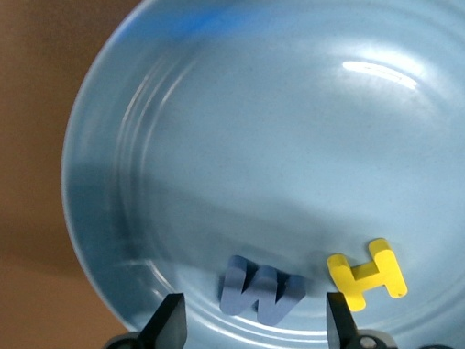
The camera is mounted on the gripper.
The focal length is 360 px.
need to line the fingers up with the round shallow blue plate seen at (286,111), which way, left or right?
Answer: Right, I think.
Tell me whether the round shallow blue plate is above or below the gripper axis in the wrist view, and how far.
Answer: Shift 8.7 centimetres up to line up.
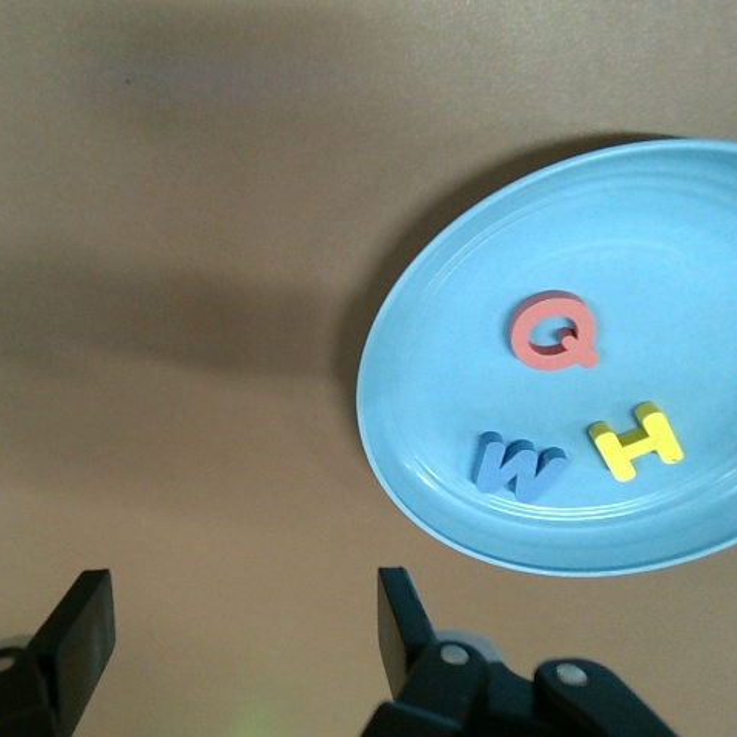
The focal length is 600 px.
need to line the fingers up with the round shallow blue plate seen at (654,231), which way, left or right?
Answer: Right, I think.
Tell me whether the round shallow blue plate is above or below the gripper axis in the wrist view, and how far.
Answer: Shift 10.4 centimetres up to line up.
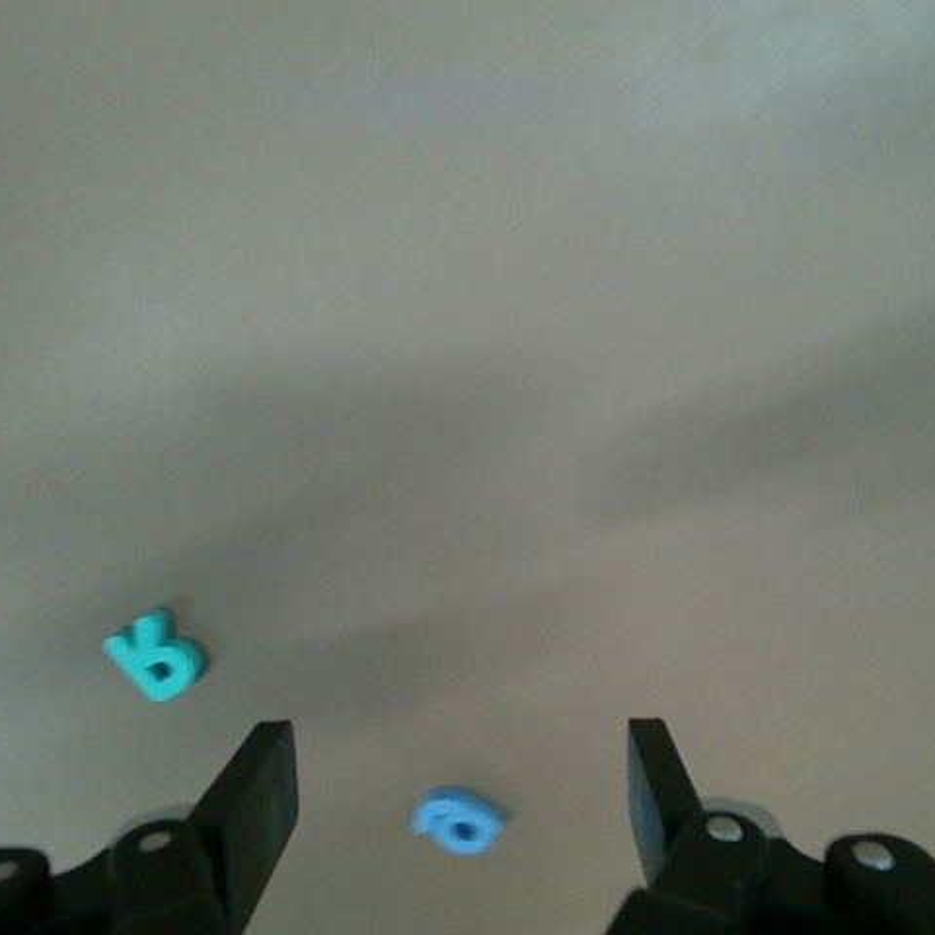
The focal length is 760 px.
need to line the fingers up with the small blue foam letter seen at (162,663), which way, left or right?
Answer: Left, I think.
